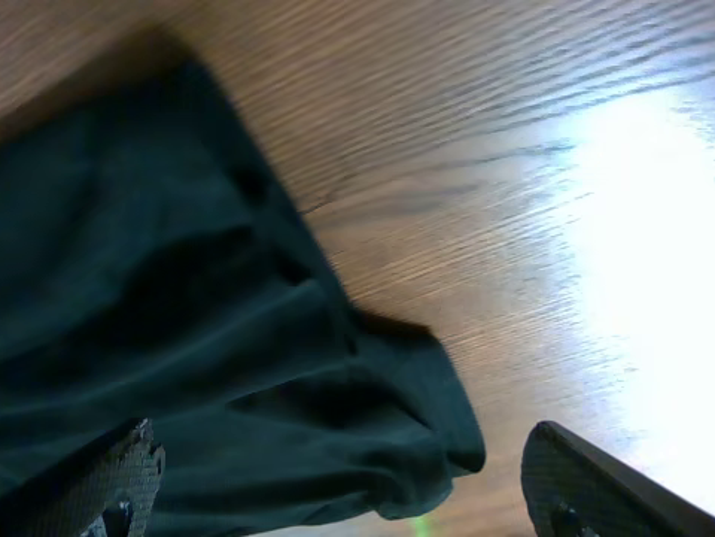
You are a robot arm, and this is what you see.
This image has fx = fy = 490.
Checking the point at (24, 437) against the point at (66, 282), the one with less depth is the point at (66, 282).
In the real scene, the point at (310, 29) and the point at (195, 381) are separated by 15.2 cm, point to point.
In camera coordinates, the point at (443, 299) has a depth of 21.4 cm.
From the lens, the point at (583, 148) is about 17.2 cm away.
